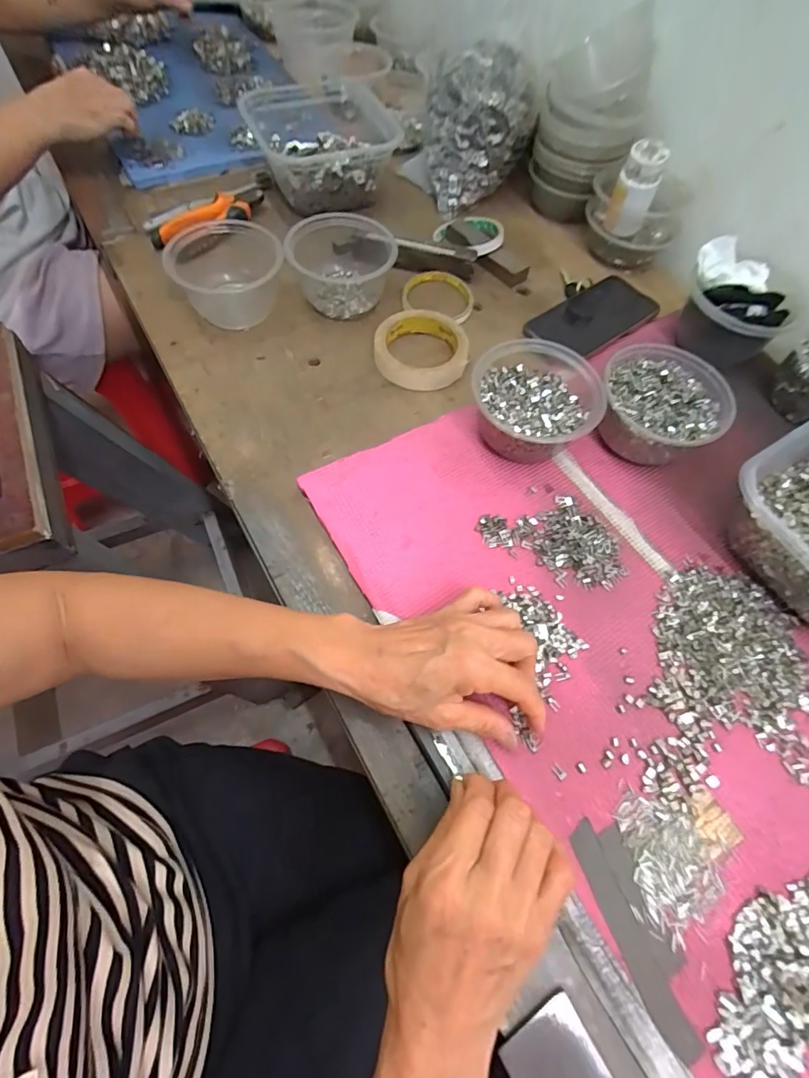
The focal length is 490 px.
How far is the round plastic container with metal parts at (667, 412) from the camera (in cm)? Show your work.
Endpoints: (606, 406), (736, 406)
Real size ≈ 12.4 cm
Apparent size = 736 - 606 = 130 px
Depth = focal length × real size / apparent size = 490 × 12.4 / 130 = 46.7 cm
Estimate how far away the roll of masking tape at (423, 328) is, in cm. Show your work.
Endpoints: (373, 350), (468, 350)
Real size ≈ 10.1 cm
Apparent size = 468 - 373 = 95 px
Depth = focal length × real size / apparent size = 490 × 10.1 / 95 = 52.1 cm
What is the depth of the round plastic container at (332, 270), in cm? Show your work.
Endpoints: (285, 255), (397, 255)
Real size ≈ 12.6 cm
Apparent size = 397 - 285 = 112 px
Depth = focal length × real size / apparent size = 490 × 12.6 / 112 = 55.1 cm
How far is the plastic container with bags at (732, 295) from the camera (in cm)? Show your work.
Endpoints: (680, 348), (765, 263)
Real size ≈ 12.6 cm
Apparent size = √((765 - 680)² + (348 - 263)²) = 120 px
Depth = focal length × real size / apparent size = 490 × 12.6 / 120 = 51.5 cm
